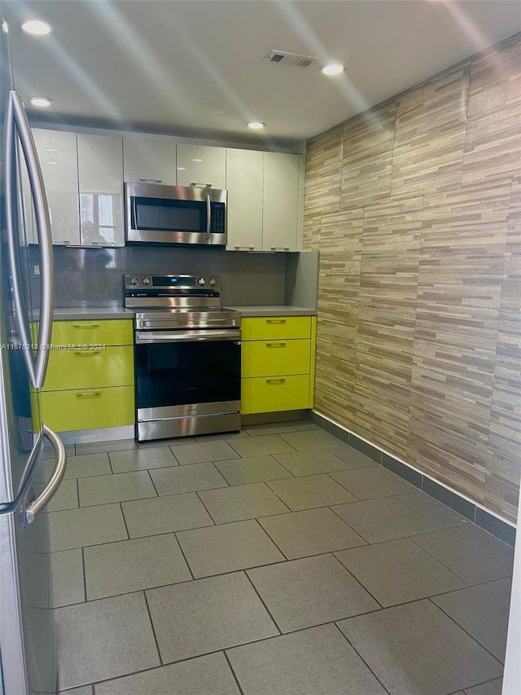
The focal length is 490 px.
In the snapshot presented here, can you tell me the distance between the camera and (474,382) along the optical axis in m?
2.46

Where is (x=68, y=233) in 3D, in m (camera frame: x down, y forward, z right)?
(-0.83, 3.58, -1.39)

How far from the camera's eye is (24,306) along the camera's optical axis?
1099 millimetres

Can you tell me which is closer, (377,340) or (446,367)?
(446,367)

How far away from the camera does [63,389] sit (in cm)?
337

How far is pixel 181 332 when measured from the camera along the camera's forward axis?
3580 millimetres

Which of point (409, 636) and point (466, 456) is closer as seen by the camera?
point (409, 636)

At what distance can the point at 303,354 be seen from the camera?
405cm

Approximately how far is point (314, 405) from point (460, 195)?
2.11m

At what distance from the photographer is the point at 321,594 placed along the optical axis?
1949 millimetres

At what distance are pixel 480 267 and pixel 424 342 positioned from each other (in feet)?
1.80

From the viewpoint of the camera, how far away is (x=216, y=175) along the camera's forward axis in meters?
3.95

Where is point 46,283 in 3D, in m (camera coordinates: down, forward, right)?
(-0.14, 1.08, -0.47)

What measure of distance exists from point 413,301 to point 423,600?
5.23ft

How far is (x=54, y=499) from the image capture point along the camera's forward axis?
2646 mm

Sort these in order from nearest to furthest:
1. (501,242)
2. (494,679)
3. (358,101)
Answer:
(494,679)
(501,242)
(358,101)

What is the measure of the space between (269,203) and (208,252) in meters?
0.67

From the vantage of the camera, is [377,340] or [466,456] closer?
[466,456]

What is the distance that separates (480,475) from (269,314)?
6.51ft

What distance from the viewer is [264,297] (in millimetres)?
4562

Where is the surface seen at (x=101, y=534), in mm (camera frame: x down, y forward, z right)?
(886, 2336, -753)

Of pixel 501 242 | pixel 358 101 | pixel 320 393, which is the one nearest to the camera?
pixel 501 242

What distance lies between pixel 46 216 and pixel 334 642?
63.4 inches
